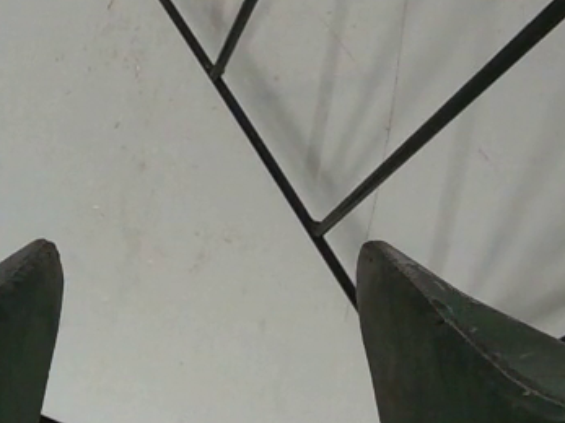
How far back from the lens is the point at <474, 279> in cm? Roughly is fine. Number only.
29
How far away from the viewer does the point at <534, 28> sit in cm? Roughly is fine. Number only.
18
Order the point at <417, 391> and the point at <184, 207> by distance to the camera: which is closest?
point at <417, 391>
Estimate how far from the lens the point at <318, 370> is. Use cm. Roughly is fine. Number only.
32
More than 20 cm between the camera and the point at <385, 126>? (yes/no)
Yes
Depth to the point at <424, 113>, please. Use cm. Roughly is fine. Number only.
30
